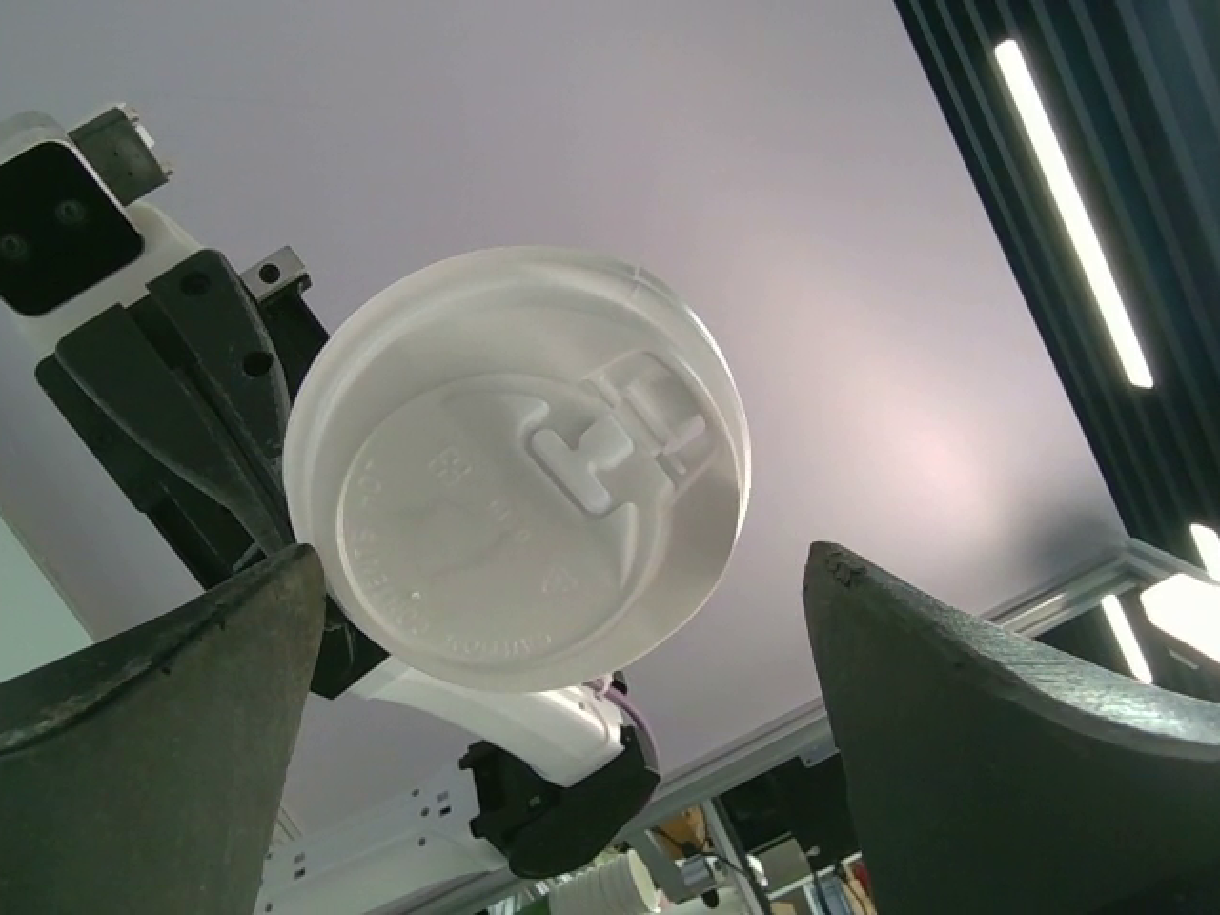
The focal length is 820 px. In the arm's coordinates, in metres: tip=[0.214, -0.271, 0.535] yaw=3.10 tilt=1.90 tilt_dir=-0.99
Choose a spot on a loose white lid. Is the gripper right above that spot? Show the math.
Loose white lid: at (511, 477)
Where the gripper would land: (561, 558)
Offset right in the image ~ -0.018 m
Offset up in the image ~ -0.005 m, ignoring height (the point only appears above the landing spot because of the viewpoint)
Image right, in the arm's axes = (cos(yaw), sin(yaw)) = (cos(3.10), sin(3.10)) = (-0.999, 0.042)
Image up, in the arm's axes = (-sin(yaw), cos(yaw)) = (-0.042, -0.999)
Move = offset right * image right + offset up * image up = -0.018 * (-0.999, 0.042) + (-0.005) * (-0.042, -0.999) = (0.018, 0.004) m
New position = tip + move = (0.214, -0.271) + (0.018, 0.004) = (0.232, -0.267) m
Distance to move = sqrt(0.018**2 + 0.004**2) = 0.018 m
Lined up (within 0.02 m)? 0.018 < 0.02, so yes
